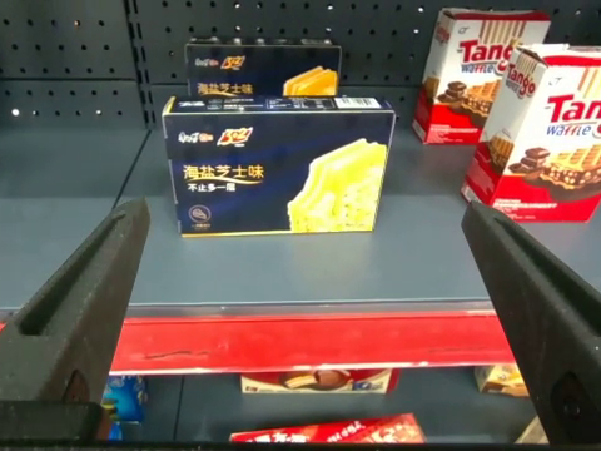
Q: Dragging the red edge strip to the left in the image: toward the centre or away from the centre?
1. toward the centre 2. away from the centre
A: 1. toward the centre
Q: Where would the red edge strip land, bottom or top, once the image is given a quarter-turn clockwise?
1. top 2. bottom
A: 2. bottom
